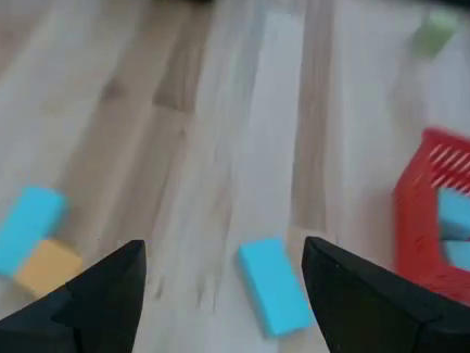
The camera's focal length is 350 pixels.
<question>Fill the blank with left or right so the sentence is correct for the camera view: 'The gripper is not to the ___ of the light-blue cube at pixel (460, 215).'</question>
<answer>right</answer>
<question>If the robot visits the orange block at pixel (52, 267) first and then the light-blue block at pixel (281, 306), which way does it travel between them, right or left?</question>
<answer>right</answer>
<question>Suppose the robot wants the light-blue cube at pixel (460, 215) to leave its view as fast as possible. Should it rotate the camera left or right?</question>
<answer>left</answer>
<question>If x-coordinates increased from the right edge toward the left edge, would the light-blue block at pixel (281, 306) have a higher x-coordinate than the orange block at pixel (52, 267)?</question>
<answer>no</answer>
